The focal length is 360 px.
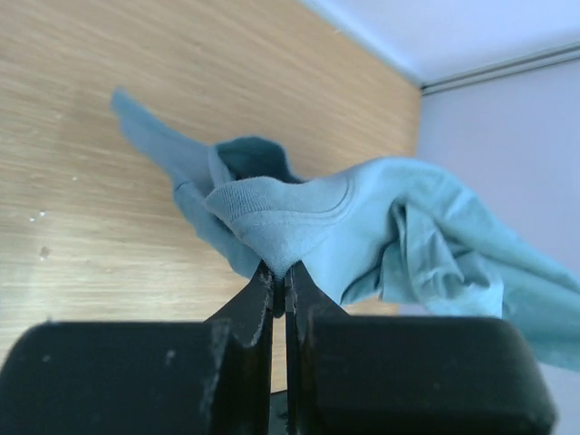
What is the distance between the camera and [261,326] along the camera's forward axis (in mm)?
76

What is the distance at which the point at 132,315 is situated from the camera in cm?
46.3

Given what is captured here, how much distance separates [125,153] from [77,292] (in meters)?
0.179

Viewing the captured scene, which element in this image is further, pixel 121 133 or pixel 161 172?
pixel 161 172

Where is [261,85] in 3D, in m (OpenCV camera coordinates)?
(-0.048, -0.220, 0.583)

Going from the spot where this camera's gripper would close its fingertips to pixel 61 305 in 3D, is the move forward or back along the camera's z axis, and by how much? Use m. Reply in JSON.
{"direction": "forward", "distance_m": 0.261}

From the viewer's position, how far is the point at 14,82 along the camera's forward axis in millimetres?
376

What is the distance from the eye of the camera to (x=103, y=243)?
438 millimetres

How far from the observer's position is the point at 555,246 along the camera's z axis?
70.8 cm

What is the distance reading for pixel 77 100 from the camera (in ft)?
1.357

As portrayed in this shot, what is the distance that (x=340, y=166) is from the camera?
0.718 meters

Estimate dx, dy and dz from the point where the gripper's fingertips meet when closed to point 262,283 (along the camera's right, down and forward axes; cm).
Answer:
(-0.5, 0.1, -3.9)

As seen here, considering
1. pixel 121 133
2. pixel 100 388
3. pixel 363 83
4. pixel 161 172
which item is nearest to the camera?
pixel 100 388

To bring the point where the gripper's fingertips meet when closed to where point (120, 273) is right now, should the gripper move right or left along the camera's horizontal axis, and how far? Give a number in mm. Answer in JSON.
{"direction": "left", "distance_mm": 215}

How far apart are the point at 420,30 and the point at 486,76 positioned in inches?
9.23

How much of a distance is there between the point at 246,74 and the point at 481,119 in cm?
59.9

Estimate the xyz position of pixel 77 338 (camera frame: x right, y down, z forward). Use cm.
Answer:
(-2.0, 1.1, 3.3)

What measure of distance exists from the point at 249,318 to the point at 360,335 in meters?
0.053

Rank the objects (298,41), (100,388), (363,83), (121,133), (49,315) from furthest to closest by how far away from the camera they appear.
(363,83) → (298,41) → (121,133) → (49,315) → (100,388)

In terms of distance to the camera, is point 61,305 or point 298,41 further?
point 298,41

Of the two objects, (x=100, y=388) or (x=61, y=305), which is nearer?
(x=100, y=388)

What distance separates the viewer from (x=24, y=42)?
0.380m

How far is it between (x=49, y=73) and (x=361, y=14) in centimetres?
56.2

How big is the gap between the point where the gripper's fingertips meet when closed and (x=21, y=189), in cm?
37.5

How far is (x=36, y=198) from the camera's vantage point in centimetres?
39.2

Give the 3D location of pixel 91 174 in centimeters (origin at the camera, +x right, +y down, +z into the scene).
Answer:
(-24.1, -5.4, 42.6)

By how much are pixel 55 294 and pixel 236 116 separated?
344 mm
